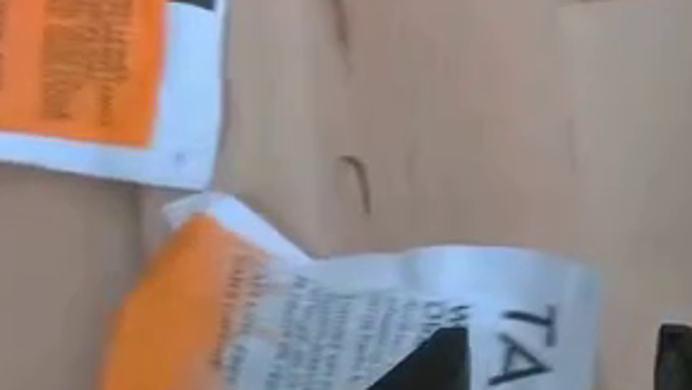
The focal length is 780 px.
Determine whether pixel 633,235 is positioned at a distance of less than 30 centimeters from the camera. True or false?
true
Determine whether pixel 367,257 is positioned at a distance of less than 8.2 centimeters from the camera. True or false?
false
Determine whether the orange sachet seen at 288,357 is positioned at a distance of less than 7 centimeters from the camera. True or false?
false
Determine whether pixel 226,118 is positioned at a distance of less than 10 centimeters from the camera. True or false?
false
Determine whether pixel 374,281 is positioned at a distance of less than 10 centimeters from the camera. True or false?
false
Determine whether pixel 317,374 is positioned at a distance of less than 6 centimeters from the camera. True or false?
false
